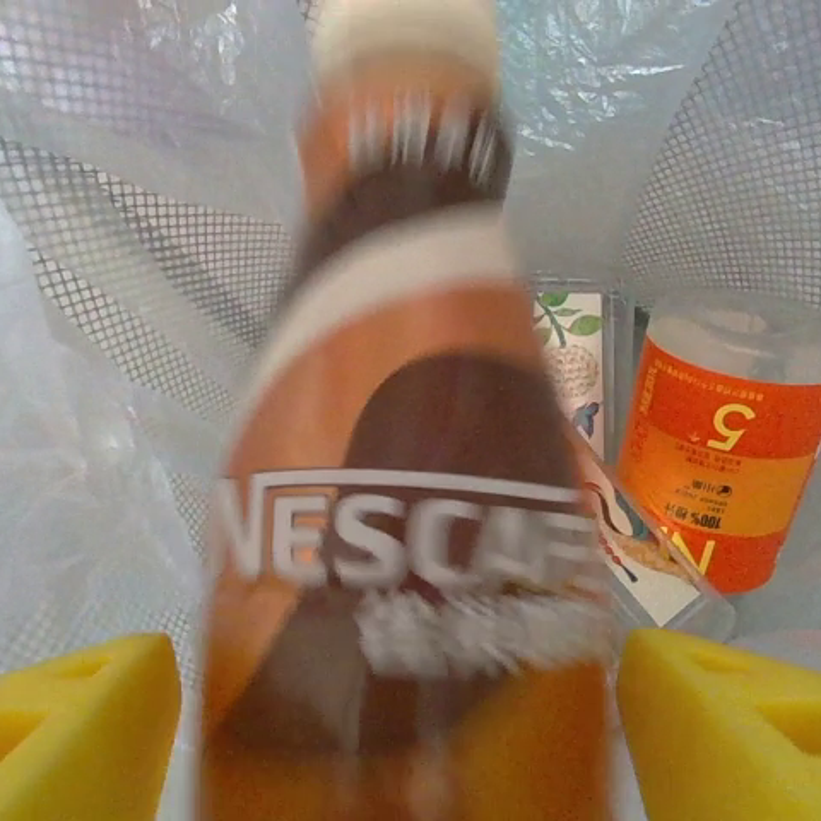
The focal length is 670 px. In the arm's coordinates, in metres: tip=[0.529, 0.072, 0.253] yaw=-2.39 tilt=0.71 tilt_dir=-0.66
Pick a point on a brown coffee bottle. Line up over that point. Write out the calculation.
Brown coffee bottle: pixel (413, 548)
Where the gripper would land: (396, 666)
Offset right in the picture ≈ 0.005 m
Offset up in the picture ≈ 0.014 m
Picture right, in the arm's axes = (cos(yaw), sin(yaw)) = (cos(-2.39), sin(-2.39)) = (-0.731, -0.683)
Picture up, in the arm's axes = (-sin(yaw), cos(yaw)) = (0.683, -0.731)
Move = offset right × picture right + offset up × picture up = 0.005 × (-0.731, -0.683) + 0.014 × (0.683, -0.731) = (0.006, -0.014) m
New position = tip + move = (0.529, 0.072) + (0.006, -0.014) = (0.535, 0.058) m
Distance to move = √(0.006² + (-0.014)²) = 0.015 m
Lined up to begin with (within 0.02 m)? 0.015 < 0.02, so yes
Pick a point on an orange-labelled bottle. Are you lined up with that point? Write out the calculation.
Orange-labelled bottle: pixel (722, 448)
Where the gripper would land: (396, 666)
Offset right in the picture ≈ 0.080 m
Offset up in the picture ≈ 0.047 m
Picture right, in the arm's axes = (cos(yaw), sin(yaw)) = (cos(-2.39), sin(-2.39)) = (-0.731, -0.683)
Picture up, in the arm's axes = (-sin(yaw), cos(yaw)) = (0.683, -0.731)
Move = offset right × picture right + offset up × picture up = 0.080 × (-0.731, -0.683) + 0.047 × (0.683, -0.731) = (-0.026, -0.089) m
New position = tip + move = (0.529, 0.072) + (-0.026, -0.089) = (0.503, -0.017) m
Distance to move = √((-0.026)² + (-0.089)²) = 0.093 m
Lined up (within 0.02 m)? 0.093 ≥ 0.02, so no
